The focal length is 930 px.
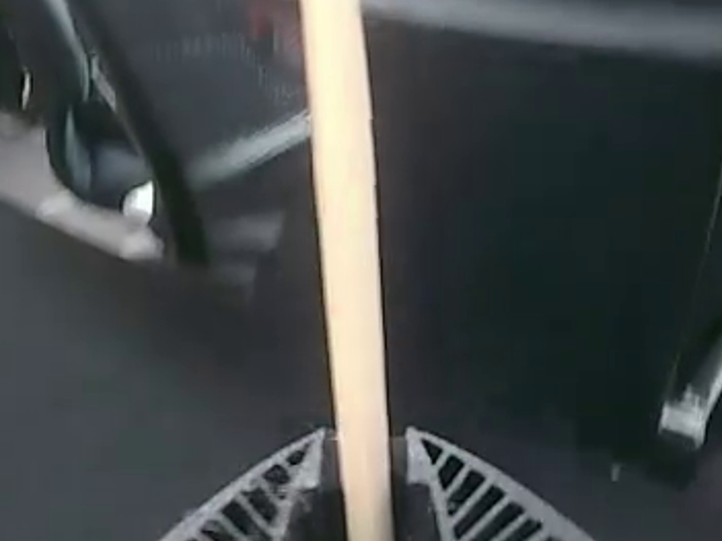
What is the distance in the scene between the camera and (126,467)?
395mm

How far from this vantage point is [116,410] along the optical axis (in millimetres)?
422

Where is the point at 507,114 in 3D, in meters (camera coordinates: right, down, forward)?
(0.074, -0.080, 0.474)

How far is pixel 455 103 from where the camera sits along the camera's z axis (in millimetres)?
481

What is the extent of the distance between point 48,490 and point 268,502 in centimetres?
29.7

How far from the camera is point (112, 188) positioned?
984 millimetres

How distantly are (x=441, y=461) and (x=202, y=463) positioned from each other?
292 mm

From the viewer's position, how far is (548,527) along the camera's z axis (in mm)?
105

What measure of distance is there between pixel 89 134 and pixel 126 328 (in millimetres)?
543

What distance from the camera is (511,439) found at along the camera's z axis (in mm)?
420

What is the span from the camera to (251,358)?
1.490 feet

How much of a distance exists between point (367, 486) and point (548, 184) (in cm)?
39.1

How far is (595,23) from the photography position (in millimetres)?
436

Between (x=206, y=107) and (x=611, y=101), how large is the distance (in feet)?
0.844

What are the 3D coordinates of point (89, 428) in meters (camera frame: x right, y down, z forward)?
(-0.117, 0.069, 0.412)

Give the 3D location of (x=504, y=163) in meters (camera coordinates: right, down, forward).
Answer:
(0.077, -0.057, 0.495)

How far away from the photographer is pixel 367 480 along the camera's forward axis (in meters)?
0.125
